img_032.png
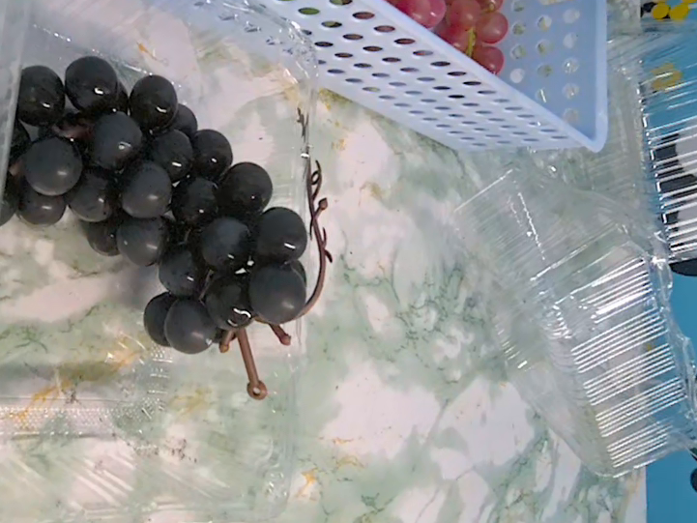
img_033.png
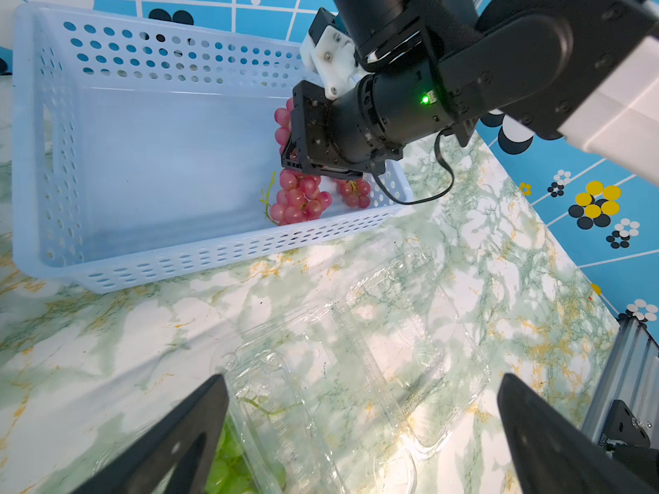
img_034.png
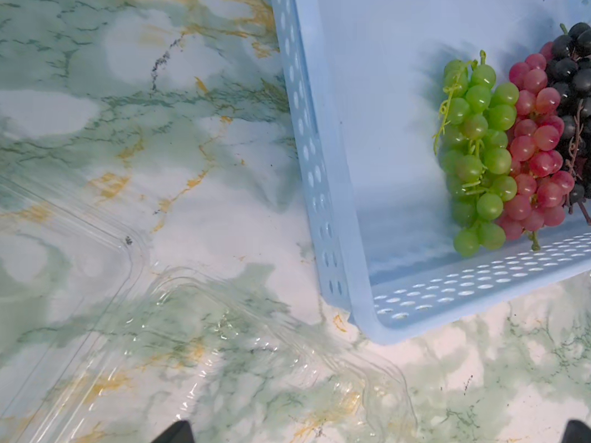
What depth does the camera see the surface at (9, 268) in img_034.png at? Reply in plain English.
Its depth is about 20.2 centimetres.

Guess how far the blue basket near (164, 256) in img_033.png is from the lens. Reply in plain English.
23.8 centimetres.

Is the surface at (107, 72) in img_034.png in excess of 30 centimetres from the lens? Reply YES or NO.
NO

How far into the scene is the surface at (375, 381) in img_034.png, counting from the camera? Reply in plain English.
Around 24.4 centimetres.

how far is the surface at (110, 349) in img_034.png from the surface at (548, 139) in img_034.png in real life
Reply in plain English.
Straight line: 30.9 centimetres.

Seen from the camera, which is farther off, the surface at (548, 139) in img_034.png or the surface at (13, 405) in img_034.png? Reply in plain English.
That's the surface at (548, 139) in img_034.png.

